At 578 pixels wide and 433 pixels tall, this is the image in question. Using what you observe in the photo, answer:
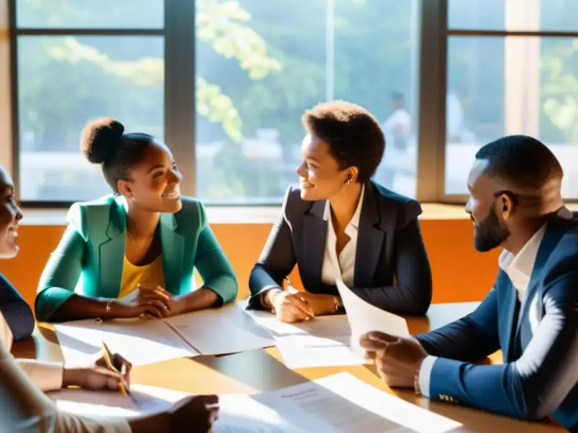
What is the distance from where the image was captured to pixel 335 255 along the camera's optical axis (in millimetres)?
2553

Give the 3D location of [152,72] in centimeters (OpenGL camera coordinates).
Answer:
(-72, 75, -398)

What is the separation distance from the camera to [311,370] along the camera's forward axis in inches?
68.1

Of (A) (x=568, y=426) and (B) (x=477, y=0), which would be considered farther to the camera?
(B) (x=477, y=0)

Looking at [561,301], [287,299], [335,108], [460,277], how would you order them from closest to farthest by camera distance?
1. [561,301]
2. [287,299]
3. [335,108]
4. [460,277]

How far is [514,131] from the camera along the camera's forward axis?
428cm

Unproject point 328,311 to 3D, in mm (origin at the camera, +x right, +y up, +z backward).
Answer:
(119, -283, -2273)

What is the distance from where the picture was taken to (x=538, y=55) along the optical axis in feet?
14.0

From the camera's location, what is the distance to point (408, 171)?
423 cm

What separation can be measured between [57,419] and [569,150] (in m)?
3.80

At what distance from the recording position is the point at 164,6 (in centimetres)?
393

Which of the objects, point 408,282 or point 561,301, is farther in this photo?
point 408,282

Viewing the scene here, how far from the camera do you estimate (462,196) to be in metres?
4.23

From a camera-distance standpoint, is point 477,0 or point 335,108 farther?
point 477,0

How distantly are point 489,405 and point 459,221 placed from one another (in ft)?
7.83

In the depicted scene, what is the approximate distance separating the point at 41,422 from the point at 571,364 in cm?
96

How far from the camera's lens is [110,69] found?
3959mm

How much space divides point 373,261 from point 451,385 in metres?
0.97

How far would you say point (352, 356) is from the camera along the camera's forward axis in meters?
1.84

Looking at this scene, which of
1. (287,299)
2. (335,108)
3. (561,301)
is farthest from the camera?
(335,108)

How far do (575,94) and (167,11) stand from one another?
2.33 m

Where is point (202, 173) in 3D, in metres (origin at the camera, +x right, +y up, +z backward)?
(-0.46, 0.23, -4.09)

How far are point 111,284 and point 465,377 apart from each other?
1324 millimetres
